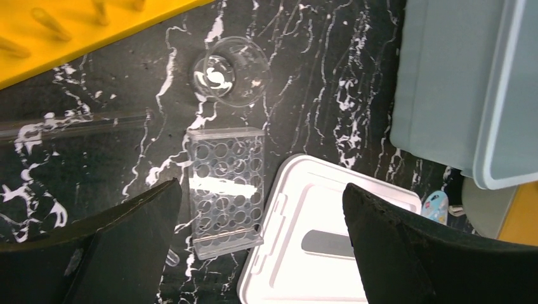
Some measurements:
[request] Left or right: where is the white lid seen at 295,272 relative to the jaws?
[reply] right
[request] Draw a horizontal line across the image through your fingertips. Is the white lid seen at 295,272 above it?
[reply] no
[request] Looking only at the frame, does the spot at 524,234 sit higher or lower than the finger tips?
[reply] lower
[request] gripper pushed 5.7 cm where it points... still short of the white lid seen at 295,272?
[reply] no
